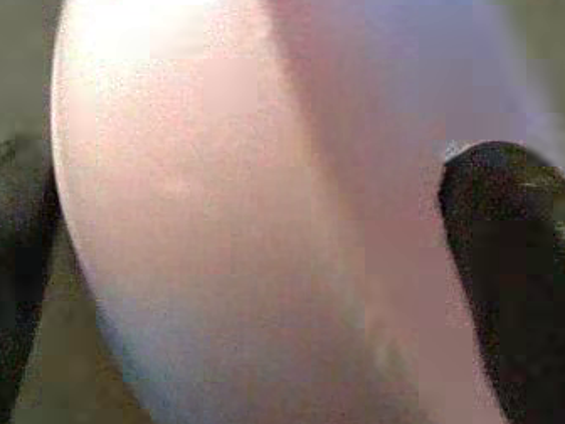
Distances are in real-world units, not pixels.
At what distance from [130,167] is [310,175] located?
0.069 feet

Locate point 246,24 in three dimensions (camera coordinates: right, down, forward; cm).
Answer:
(-0.4, -1.9, 6.9)

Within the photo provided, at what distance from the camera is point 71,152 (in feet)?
0.27

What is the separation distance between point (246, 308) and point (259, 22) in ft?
0.10

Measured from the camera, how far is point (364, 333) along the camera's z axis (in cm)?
6.9

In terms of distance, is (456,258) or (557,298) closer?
(557,298)

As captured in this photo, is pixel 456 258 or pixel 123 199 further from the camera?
pixel 456 258

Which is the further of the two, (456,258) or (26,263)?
(456,258)

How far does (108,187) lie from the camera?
77mm

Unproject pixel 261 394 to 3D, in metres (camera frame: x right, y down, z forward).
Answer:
(-0.002, 0.019, 0.075)

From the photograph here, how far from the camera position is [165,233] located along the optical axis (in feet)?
0.24

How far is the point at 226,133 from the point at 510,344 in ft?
0.14

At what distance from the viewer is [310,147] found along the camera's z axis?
0.07 m

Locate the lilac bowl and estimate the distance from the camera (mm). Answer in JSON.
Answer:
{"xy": [219, 140], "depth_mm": 70}

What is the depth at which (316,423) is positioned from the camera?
7.4 centimetres

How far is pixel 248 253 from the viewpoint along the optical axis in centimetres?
7.2

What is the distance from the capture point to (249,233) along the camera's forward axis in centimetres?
7.1
